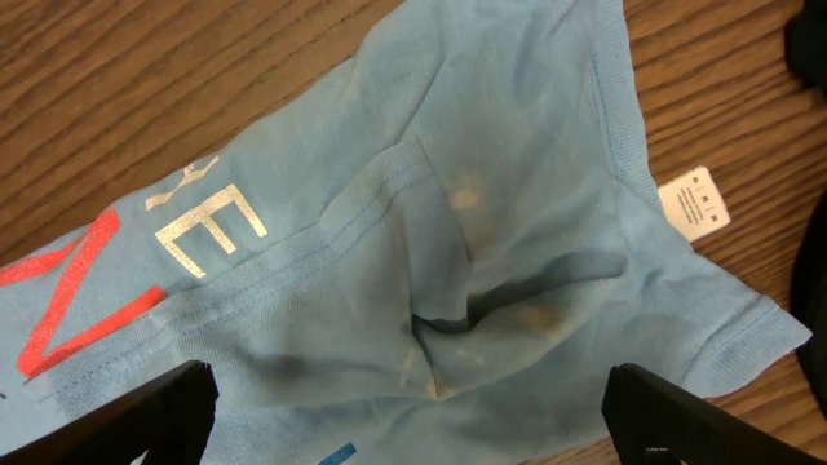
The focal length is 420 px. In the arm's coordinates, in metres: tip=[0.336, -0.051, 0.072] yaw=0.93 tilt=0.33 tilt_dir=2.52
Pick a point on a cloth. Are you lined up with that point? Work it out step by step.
Cloth: at (411, 262)
Going straight down, the gripper lands at: (411, 308)
Offset right in the image: about 0.000 m
Offset up in the image: about 0.017 m
Image right, in the arm's axes = (cos(yaw), sin(yaw)) = (cos(0.93), sin(0.93)) = (0.598, 0.802)
Image up, in the arm's axes = (-sin(yaw), cos(yaw)) = (-0.802, 0.598)
Move = offset right * image right + offset up * image up = 0.000 * (0.598, 0.802) + 0.017 * (-0.802, 0.598) = (-0.014, 0.010) m
Target = tip + move = (0.336, -0.051) + (-0.014, 0.010) = (0.322, -0.041) m
Distance to move = sqrt((-0.014)^2 + 0.010^2) = 0.017 m
Lined up (within 0.02 m)? 0.017 < 0.02, so yes
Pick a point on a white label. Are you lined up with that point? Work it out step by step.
White label: at (690, 195)
Going straight down, the gripper lands at: (411, 308)
Offset right in the image: about 0.113 m
Offset up in the image: about 0.042 m
Image right, in the arm's axes = (cos(yaw), sin(yaw)) = (cos(0.93), sin(0.93)) = (0.598, 0.802)
Image up, in the arm's axes = (-sin(yaw), cos(yaw)) = (-0.802, 0.598)
Move = offset right * image right + offset up * image up = 0.113 * (0.598, 0.802) + 0.042 * (-0.802, 0.598) = (0.034, 0.116) m
Target = tip + move = (0.336, -0.051) + (0.034, 0.116) = (0.370, 0.065) m
Distance to move = sqrt(0.034^2 + 0.116^2) = 0.121 m
Lined up (within 0.02 m)? 0.121 >= 0.02, so no
